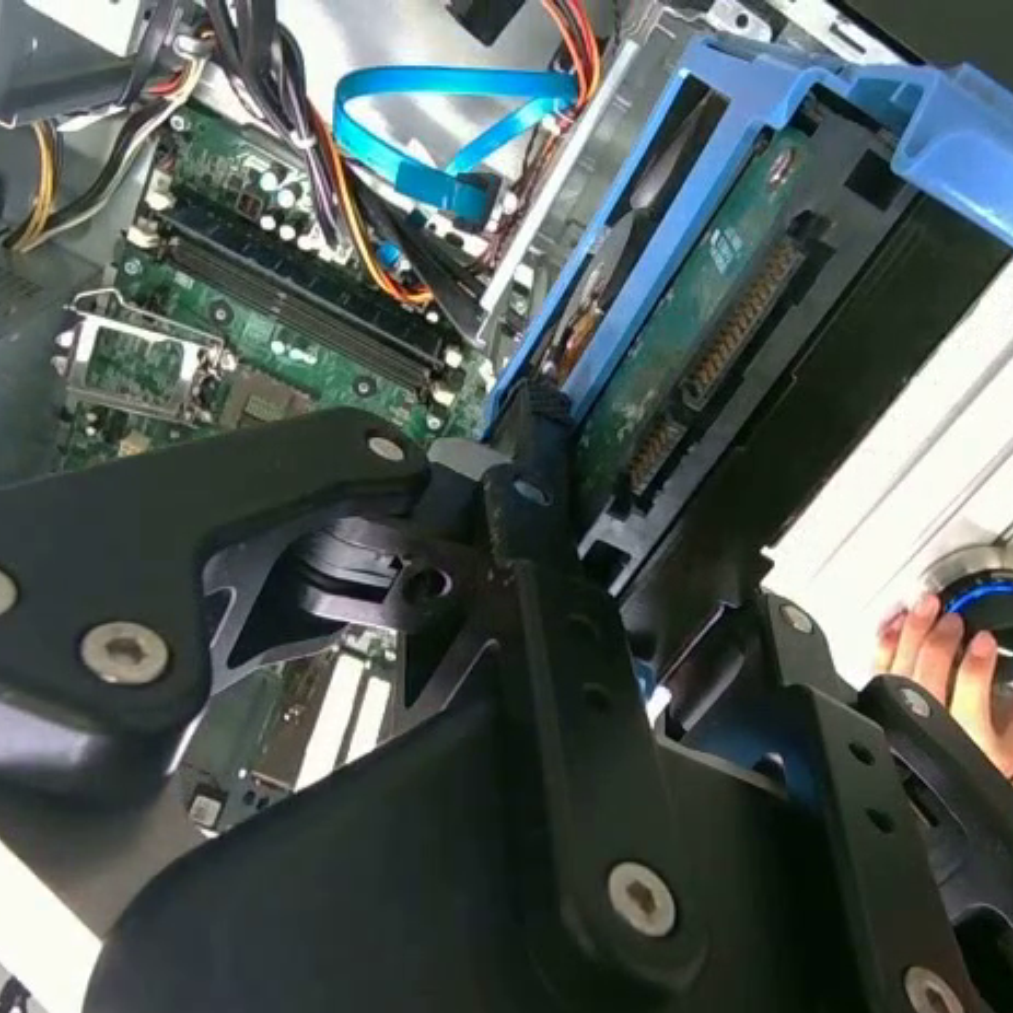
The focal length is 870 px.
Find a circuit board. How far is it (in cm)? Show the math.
Pixel: (727, 285)
Edge pixels: (584, 506), (799, 174)
Apparent size = √((799 - 584)² + (506 - 174)²) = 396 px
Real size ≈ 5.4 cm
Distance from the camera = focal length × real size / apparent size = 870 × 5.4 / 396 = 11.9 cm
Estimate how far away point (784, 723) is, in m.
0.101
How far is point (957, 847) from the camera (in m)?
0.101
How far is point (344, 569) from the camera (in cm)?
10.4
